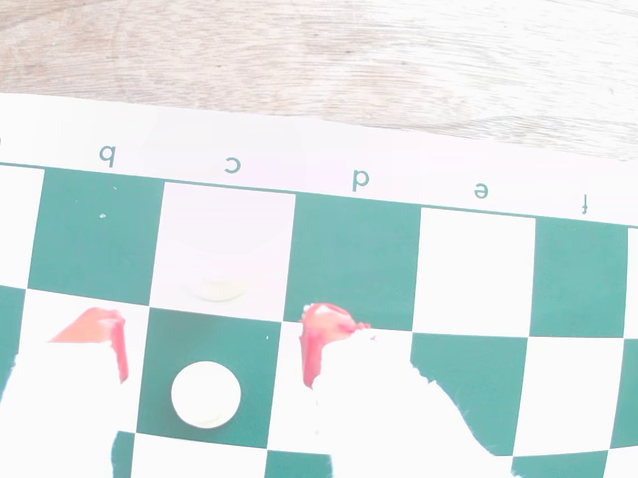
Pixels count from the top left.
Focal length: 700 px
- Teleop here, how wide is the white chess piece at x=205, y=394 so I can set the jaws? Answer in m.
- 0.019 metres
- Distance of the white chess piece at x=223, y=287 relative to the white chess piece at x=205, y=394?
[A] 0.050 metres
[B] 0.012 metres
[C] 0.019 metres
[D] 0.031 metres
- [D]
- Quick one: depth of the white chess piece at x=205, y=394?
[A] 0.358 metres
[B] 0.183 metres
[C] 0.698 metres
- [B]
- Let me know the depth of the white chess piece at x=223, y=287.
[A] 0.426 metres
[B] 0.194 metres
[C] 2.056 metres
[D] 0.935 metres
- [B]
